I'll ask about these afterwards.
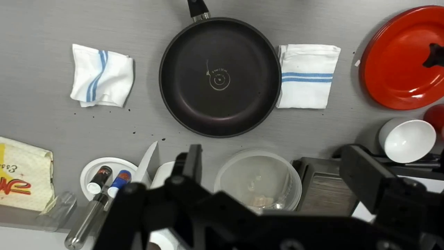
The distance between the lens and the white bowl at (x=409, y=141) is 0.690 m.
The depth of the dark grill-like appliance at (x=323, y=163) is 0.709 m.
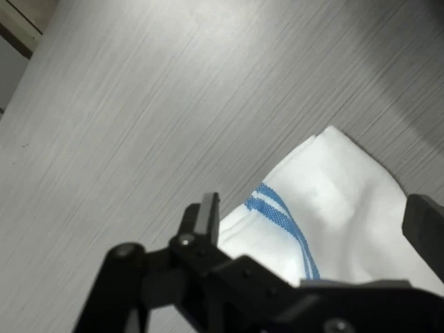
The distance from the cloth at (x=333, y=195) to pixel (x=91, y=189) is 0.219 m.
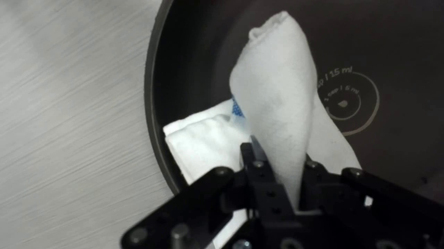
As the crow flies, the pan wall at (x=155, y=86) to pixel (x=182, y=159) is 0.062 m.
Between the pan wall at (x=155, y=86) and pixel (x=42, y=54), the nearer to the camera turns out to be the pan wall at (x=155, y=86).
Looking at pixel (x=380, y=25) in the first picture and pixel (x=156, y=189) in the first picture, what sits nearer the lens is pixel (x=156, y=189) in the first picture.
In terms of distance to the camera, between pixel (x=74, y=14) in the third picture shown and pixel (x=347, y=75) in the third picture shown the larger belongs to pixel (x=74, y=14) in the third picture shown.
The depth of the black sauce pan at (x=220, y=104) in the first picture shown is 0.701 m.
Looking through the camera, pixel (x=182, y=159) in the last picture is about 0.179 m away.
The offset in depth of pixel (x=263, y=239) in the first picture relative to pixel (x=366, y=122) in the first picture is -0.656 m.
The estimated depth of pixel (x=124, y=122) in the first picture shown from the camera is 0.753 m.
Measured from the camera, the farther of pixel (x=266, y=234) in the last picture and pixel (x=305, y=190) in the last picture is pixel (x=305, y=190) in the last picture.
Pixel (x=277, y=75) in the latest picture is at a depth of 0.133 m.
